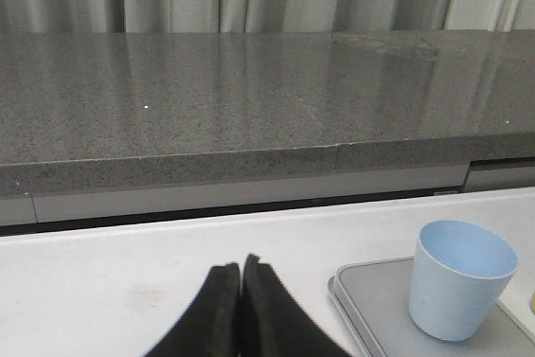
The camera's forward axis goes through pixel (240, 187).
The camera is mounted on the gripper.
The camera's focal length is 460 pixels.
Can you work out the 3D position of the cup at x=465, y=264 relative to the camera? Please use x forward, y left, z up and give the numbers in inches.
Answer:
(15.7, -7.6, -2.6)
